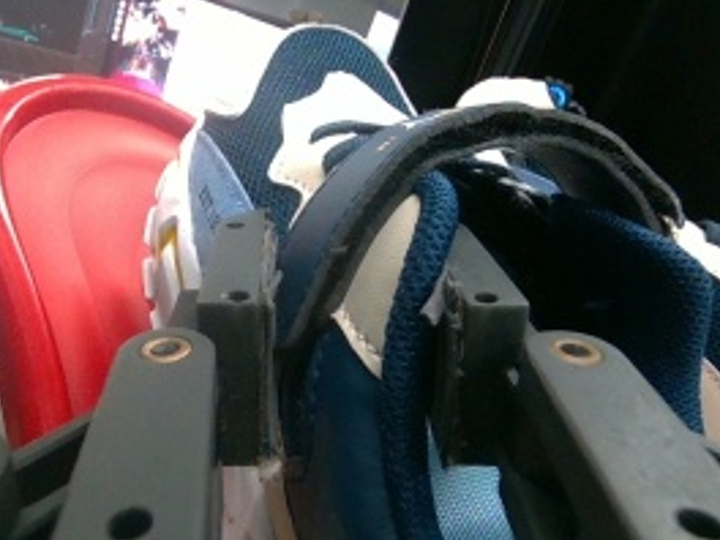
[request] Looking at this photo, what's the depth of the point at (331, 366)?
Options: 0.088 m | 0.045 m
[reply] 0.088 m
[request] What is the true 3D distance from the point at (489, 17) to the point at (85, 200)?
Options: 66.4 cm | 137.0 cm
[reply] 137.0 cm
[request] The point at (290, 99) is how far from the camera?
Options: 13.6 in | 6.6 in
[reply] 6.6 in
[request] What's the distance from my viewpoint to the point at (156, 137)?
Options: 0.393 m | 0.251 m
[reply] 0.251 m
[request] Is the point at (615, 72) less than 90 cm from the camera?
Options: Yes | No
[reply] No
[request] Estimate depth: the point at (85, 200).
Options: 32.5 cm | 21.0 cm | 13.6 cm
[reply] 21.0 cm
